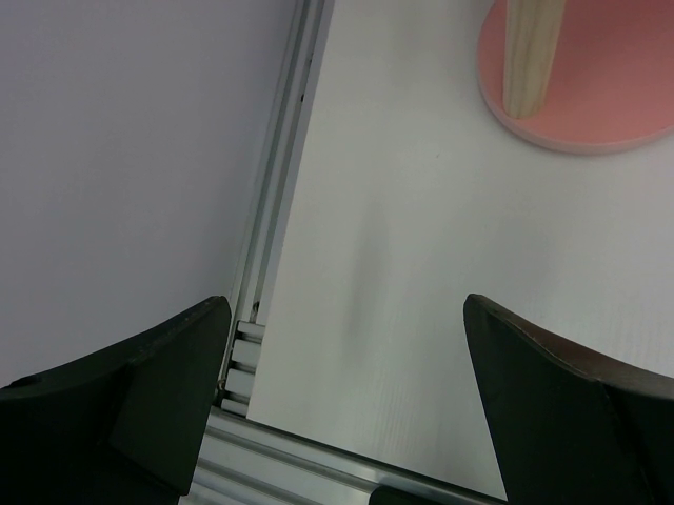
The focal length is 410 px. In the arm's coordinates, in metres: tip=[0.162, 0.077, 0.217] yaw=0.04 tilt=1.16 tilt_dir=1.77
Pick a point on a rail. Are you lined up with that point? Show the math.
Rail: pixel (277, 210)
Where the gripper would land if lowered straight down: (432, 336)
Offset right in the image ≈ -0.156 m
Offset up in the image ≈ 0.132 m
Image right, in the arm's axes = (cos(yaw), sin(yaw)) = (cos(0.04), sin(0.04)) = (0.999, 0.040)
Image up, in the arm's axes = (-sin(yaw), cos(yaw)) = (-0.040, 0.999)
Move = offset right * image right + offset up * image up = -0.156 * (0.999, 0.040) + 0.132 * (-0.040, 0.999) = (-0.161, 0.126) m
Goal = tip + move = (0.162, 0.077) + (-0.161, 0.126) = (0.001, 0.203) m
Length of the move = sqrt((-0.161)^2 + 0.126^2) = 0.204 m
Lined up (within 0.02 m)? 0.204 >= 0.02, so no
